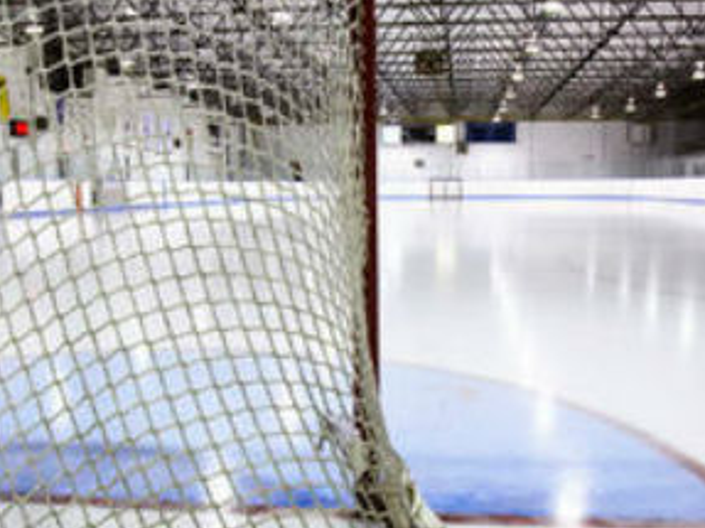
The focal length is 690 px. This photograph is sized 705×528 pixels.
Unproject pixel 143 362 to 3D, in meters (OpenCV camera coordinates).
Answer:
(-1.03, 0.49, 3.69)

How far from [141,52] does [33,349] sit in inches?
120

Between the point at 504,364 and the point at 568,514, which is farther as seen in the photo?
the point at 504,364

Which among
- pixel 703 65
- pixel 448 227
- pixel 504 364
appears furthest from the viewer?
pixel 703 65

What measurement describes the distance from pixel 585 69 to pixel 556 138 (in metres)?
9.83

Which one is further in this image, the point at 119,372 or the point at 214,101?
the point at 119,372

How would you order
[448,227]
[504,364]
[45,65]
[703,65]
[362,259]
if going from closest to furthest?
[45,65] < [362,259] < [504,364] < [448,227] < [703,65]

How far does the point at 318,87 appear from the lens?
6.03 ft

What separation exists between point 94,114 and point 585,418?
201cm

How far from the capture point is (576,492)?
2047 mm

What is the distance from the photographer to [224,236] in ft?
25.7

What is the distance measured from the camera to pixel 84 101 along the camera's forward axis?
5.60 feet

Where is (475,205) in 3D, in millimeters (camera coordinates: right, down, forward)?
(4698, -2248, 25689)

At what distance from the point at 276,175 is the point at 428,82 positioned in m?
26.9

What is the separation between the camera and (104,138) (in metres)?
1.54

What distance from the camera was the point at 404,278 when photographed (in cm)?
625

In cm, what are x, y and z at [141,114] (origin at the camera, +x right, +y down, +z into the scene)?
(-53, -38, 182)

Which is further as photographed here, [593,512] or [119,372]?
[119,372]

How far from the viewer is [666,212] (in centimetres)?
1940

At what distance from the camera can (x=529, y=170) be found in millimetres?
34234

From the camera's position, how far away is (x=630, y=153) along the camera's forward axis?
3482 cm

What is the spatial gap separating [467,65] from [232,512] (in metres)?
24.7

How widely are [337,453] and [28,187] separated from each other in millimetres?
1232
